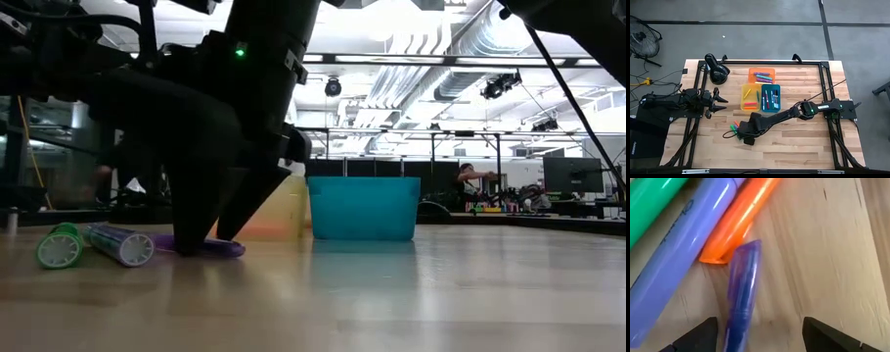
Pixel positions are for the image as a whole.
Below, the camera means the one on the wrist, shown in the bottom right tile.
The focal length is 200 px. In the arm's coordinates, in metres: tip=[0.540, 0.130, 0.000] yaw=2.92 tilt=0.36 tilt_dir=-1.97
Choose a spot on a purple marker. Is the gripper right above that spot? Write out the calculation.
Purple marker: at (738, 312)
Spot straight below the gripper: (759, 326)
Gap right in the picture: about -0.012 m
Gap up in the picture: about 0.009 m
Picture right, in the arm's axes = (cos(yaw), sin(yaw)) = (cos(2.92), sin(2.92)) = (-0.976, 0.220)
Picture up, in the arm's axes = (-sin(yaw), cos(yaw)) = (-0.220, -0.976)
Move = gap right * picture right + gap up * picture up = -0.012 * (-0.976, 0.220) + 0.009 * (-0.220, -0.976) = (0.010, -0.011) m
Target = tip + move = (0.540, 0.130) + (0.010, -0.011) = (0.550, 0.119) m
Distance to move = sqrt(0.010^2 + (-0.011)^2) = 0.015 m
Lined up (within 0.02 m)? 0.015 < 0.02, so yes
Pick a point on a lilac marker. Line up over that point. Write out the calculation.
Lilac marker: at (674, 260)
Spot straight below the gripper: (759, 326)
Gap right in the picture: about -0.040 m
Gap up in the picture: about 0.032 m
Picture right, in the arm's axes = (cos(yaw), sin(yaw)) = (cos(2.92), sin(2.92)) = (-0.976, 0.220)
Picture up, in the arm's axes = (-sin(yaw), cos(yaw)) = (-0.220, -0.976)
Move = gap right * picture right + gap up * picture up = -0.040 * (-0.976, 0.220) + 0.032 * (-0.220, -0.976) = (0.032, -0.040) m
Target = tip + move = (0.540, 0.130) + (0.032, -0.040) = (0.572, 0.090) m
Distance to move = sqrt(0.032^2 + (-0.040)^2) = 0.051 m
Lined up to begin with (within 0.02 m)? 0.051 >= 0.02, so no
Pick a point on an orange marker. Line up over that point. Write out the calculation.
Orange marker: at (740, 218)
Spot straight below the gripper: (759, 326)
Gap right in the picture: about -0.012 m
Gap up in the picture: about 0.053 m
Picture right, in the arm's axes = (cos(yaw), sin(yaw)) = (cos(2.92), sin(2.92)) = (-0.976, 0.220)
Picture up, in the arm's axes = (-sin(yaw), cos(yaw)) = (-0.220, -0.976)
Move = gap right * picture right + gap up * picture up = -0.012 * (-0.976, 0.220) + 0.053 * (-0.220, -0.976) = (0.000, -0.054) m
Target = tip + move = (0.540, 0.130) + (0.000, -0.054) = (0.540, 0.076) m
Distance to move = sqrt(0.000^2 + (-0.054)^2) = 0.054 m
Lined up to begin with (within 0.02 m)? 0.054 >= 0.02, so no
